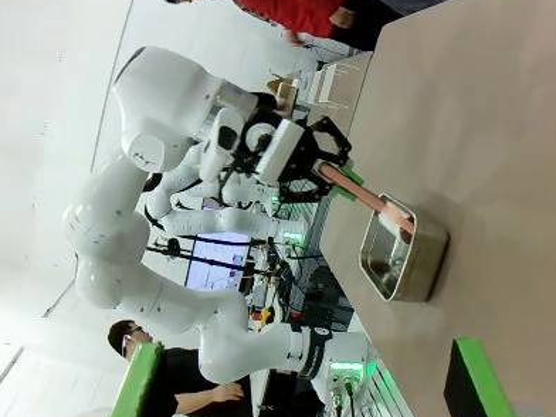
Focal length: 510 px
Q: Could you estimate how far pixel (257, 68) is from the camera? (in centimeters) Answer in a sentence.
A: Pixel (257, 68) has a depth from the camera of 442.5 cm.
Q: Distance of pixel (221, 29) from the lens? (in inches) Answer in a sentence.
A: Seen from the camera, pixel (221, 29) lies at a depth of 168.1 in.
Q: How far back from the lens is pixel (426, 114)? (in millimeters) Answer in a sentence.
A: The distance between the lens and pixel (426, 114) is 832 mm.
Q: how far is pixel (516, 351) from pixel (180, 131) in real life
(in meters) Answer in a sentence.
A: The estimated distance from pixel (516, 351) to pixel (180, 131) is 0.478 m.
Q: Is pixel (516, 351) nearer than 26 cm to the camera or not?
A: No.
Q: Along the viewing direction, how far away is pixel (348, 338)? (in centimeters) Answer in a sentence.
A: The depth of pixel (348, 338) is 120.0 cm.
